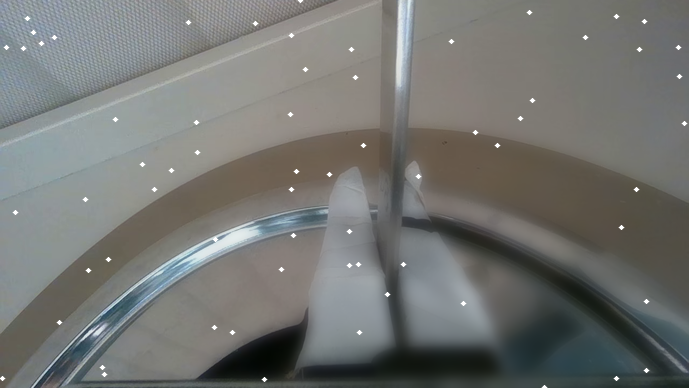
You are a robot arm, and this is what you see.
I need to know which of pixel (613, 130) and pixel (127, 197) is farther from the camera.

pixel (127, 197)

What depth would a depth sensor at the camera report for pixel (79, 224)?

7.1 in

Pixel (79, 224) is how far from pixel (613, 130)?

10.0 in

